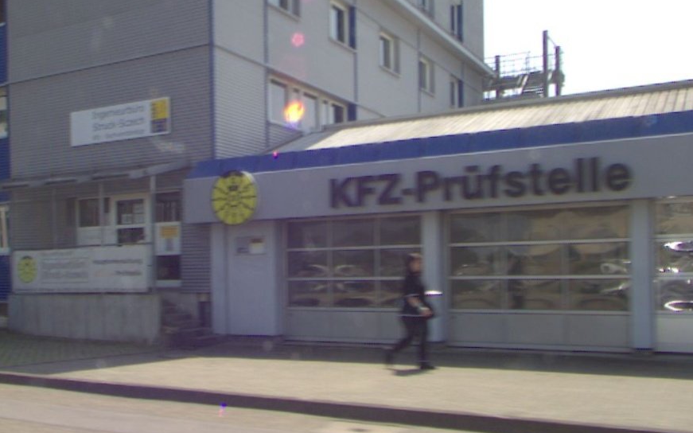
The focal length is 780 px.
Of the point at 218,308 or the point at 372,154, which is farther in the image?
the point at 218,308

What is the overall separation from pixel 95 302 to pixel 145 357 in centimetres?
337

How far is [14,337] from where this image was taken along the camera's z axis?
16596 mm

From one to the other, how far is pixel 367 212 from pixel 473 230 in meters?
10.1

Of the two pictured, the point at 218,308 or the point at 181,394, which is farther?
the point at 218,308

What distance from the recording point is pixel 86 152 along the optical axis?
18.4 m

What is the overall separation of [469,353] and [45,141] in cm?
1160

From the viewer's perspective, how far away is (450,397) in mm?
9062

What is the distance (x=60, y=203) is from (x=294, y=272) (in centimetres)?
608

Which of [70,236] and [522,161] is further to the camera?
[70,236]

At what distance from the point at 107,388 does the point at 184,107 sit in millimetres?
9857

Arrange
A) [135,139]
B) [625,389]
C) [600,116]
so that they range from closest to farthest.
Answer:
1. [625,389]
2. [600,116]
3. [135,139]

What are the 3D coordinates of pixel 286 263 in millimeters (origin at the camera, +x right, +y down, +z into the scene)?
(-1320, 959, 16643)

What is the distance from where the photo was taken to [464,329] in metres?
15.1

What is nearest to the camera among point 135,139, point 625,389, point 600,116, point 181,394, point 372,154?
point 181,394

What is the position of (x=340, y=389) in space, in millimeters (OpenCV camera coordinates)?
(-87, 2039, 9529)

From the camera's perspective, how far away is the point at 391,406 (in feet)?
27.3

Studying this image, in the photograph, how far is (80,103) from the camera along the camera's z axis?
18612 mm

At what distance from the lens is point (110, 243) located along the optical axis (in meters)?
18.5

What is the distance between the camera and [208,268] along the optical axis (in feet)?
55.5

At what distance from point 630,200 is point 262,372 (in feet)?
21.4

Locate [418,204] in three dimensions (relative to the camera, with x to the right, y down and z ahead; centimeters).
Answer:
(126, -20, 1460)

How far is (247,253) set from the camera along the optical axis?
1660 centimetres
